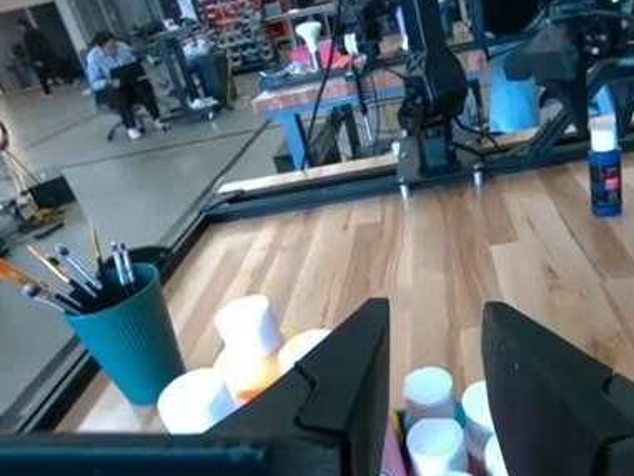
1. Reading the photo right to left like a line of Arabic text, do you come to the teal bin at (125, 333) after or before the photo's centre? Format: JSON
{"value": "after"}
2. After the wrist spins the camera 360 degrees about its viewing axis, where does the teal bin at (125, 333) appear, right or left? Format: JSON
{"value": "left"}
